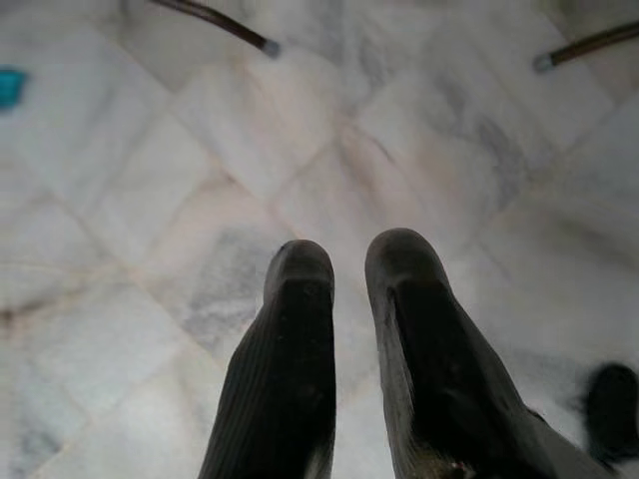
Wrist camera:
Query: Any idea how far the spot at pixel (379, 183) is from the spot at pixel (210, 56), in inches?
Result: 16.2 inches
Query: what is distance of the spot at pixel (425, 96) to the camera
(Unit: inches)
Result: 27.3 inches
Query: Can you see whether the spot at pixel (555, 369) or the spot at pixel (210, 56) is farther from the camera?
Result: the spot at pixel (210, 56)
